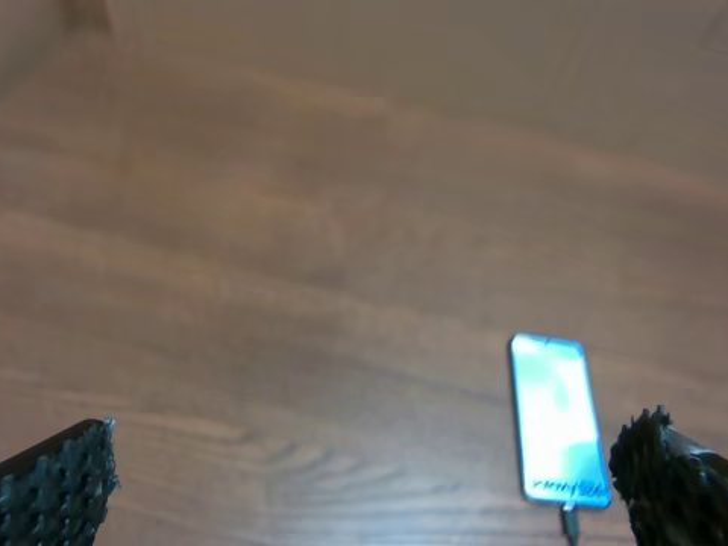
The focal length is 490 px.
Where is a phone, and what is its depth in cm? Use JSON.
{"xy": [560, 446], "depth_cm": 44.0}
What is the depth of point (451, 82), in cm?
71.4
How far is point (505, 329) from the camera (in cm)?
51.7
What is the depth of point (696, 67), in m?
0.632
